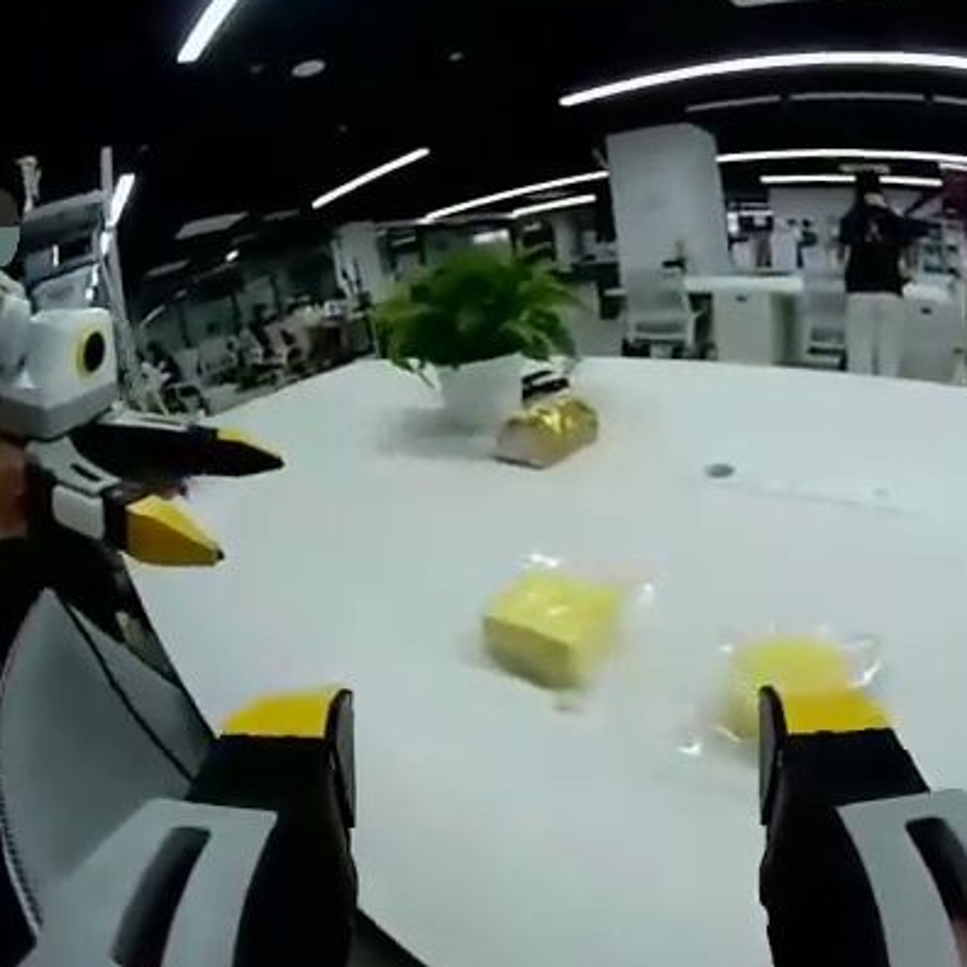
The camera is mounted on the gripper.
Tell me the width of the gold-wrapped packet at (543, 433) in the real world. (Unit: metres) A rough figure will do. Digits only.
0.09
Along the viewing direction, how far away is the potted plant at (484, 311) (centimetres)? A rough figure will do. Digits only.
82
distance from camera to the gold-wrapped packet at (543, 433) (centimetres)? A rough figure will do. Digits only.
73
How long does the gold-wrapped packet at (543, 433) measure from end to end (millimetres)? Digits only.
163
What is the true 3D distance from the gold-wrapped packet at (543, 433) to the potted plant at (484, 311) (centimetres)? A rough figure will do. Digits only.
25
